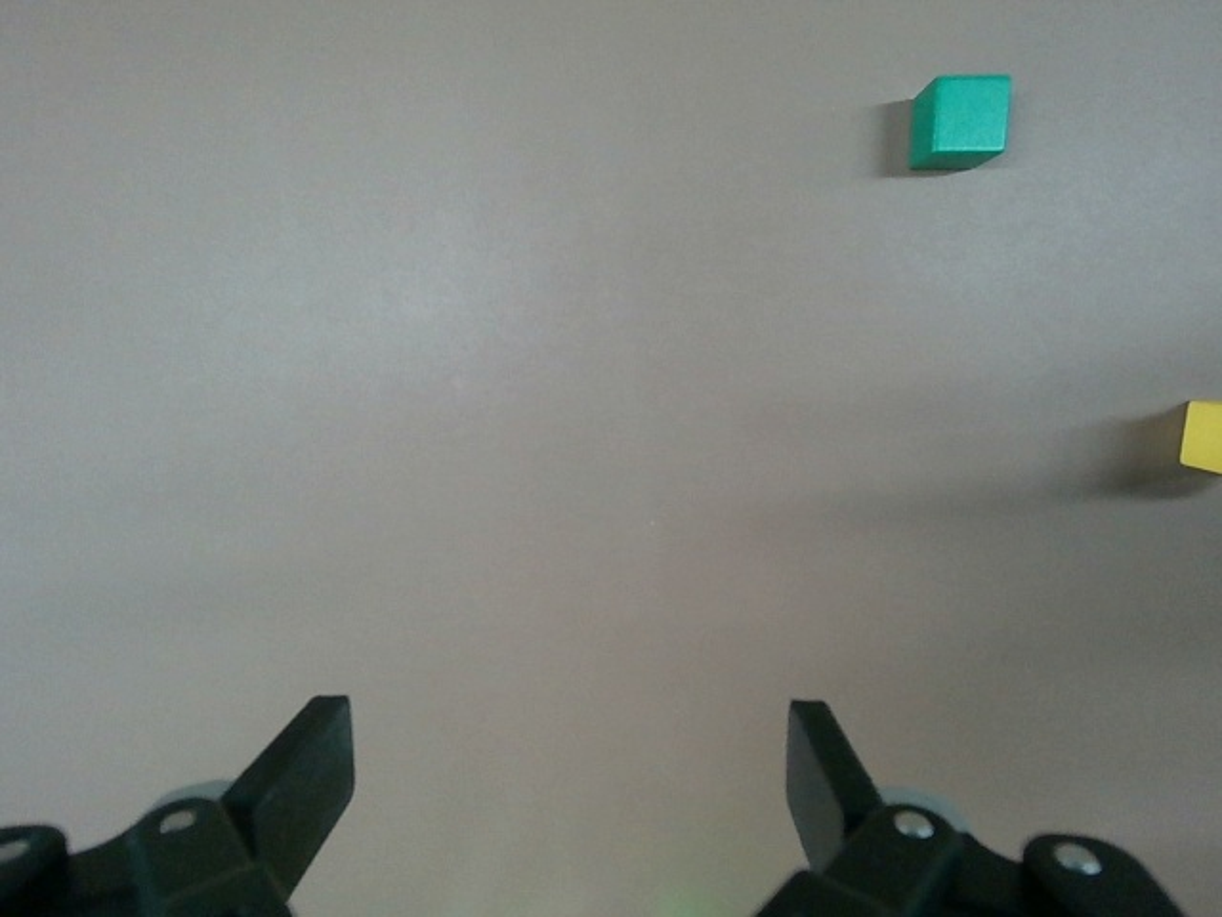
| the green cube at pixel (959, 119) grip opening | 6 centimeters |
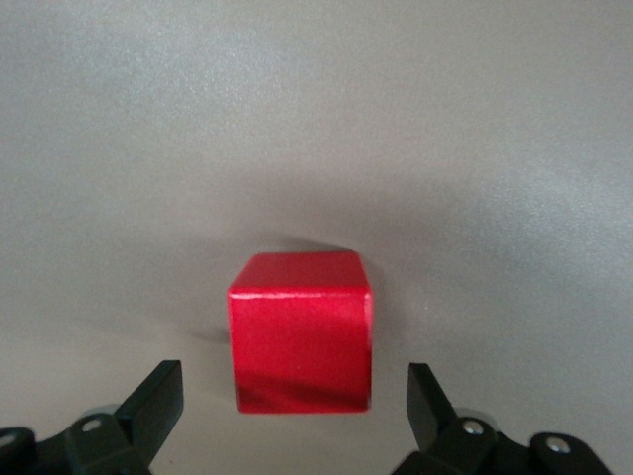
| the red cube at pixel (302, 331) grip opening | 5 centimeters |
